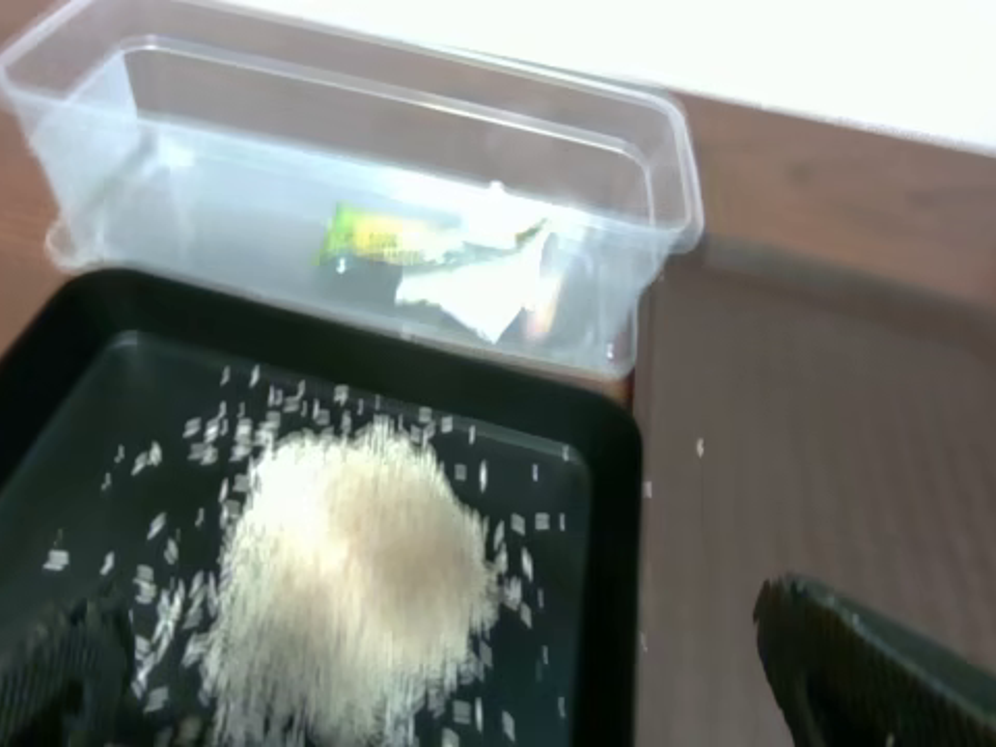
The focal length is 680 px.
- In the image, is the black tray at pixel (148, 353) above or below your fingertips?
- Above.
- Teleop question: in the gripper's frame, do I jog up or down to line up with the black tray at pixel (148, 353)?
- Down.
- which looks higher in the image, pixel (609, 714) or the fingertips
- The fingertips.
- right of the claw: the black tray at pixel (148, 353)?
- No.
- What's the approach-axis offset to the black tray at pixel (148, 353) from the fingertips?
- 233 mm.
